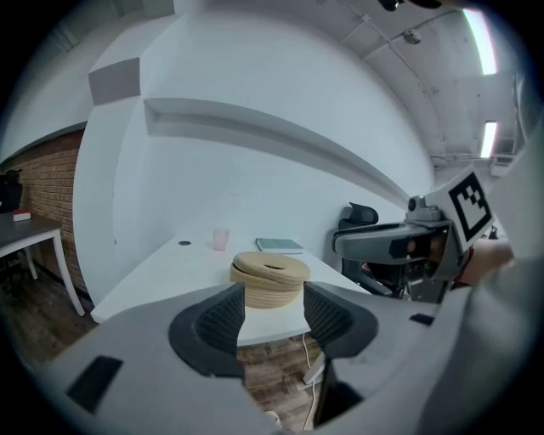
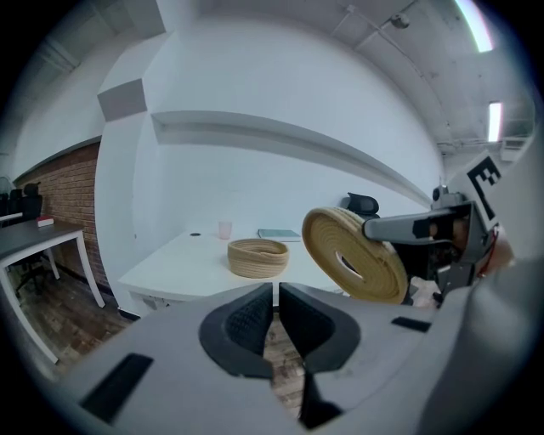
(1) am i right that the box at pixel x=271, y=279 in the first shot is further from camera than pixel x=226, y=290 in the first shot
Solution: Yes
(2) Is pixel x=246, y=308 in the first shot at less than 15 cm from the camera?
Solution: No
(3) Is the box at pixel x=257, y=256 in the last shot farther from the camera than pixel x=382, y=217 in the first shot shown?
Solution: No
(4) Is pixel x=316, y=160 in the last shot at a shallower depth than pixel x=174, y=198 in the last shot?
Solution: No
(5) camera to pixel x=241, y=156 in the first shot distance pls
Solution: 69.1 cm
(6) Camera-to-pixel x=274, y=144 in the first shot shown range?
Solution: 73.9 cm
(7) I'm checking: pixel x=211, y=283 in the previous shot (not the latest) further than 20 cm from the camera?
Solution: Yes
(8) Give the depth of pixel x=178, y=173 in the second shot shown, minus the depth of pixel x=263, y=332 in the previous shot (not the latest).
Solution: 48.1 cm
